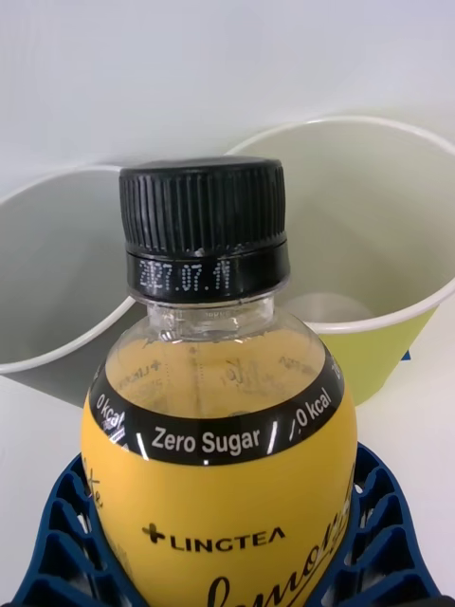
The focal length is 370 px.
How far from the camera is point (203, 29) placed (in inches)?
10.16

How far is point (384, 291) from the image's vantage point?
402mm

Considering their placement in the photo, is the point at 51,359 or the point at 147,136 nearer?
the point at 51,359

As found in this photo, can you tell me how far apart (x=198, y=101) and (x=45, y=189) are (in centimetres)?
15.8

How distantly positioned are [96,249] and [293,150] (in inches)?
8.55

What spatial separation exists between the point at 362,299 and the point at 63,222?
1.109 ft

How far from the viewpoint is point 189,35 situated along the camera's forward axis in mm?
261

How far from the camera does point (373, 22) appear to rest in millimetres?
257

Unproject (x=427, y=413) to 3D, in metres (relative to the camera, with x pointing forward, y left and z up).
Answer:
(0.376, -0.208, -0.110)

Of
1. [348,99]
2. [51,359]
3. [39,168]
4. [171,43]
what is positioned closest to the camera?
[51,359]

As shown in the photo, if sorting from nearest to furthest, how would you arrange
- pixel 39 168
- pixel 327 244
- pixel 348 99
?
pixel 348 99
pixel 39 168
pixel 327 244

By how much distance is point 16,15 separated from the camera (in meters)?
0.25

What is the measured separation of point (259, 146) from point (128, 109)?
11.2 cm

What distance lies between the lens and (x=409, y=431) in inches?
14.62

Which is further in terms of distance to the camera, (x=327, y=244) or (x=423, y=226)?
(x=327, y=244)

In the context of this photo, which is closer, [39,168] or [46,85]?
[46,85]

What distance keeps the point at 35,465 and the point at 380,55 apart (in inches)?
20.85

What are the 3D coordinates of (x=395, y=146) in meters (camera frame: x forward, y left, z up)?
(0.293, -0.137, 0.127)

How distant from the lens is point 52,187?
0.34 meters

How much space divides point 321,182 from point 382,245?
0.09 metres

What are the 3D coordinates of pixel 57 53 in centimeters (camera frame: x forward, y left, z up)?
(26.7, 12.1, 18.3)

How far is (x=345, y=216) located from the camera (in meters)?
0.37

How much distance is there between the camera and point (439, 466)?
34.8 cm
